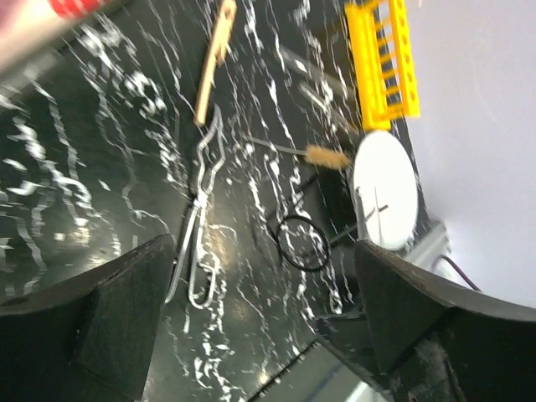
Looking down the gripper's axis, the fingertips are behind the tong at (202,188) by 17.5 cm.
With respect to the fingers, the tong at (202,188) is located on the left.
